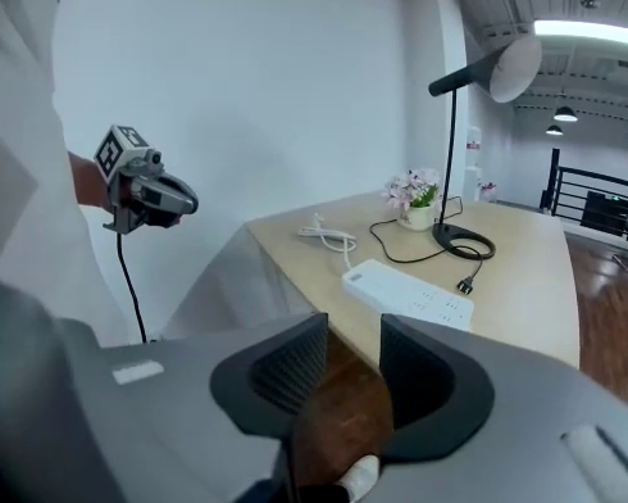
How much deeper does pixel (x=483, y=247) sit in the image than the strip at (x=409, y=295) (mm)?
Answer: 112 millimeters
Check which of pixel (x=178, y=144) and pixel (x=431, y=112) is farther from the camera.
Answer: pixel (x=431, y=112)
Calculate the distance from the strip at (x=409, y=295) to pixel (x=463, y=125). (Unit: mm)
Answer: 1768 millimeters
Between pixel (x=463, y=125) and pixel (x=371, y=212), which is at greater depth?
Answer: pixel (x=463, y=125)
In terms of depth, which comes first from the camera: pixel (x=282, y=240) or pixel (x=453, y=240)?
Answer: pixel (x=453, y=240)
What is the distance between pixel (x=431, y=112) and pixel (x=453, y=240), measured point to point (mm)?
Answer: 1179 millimeters
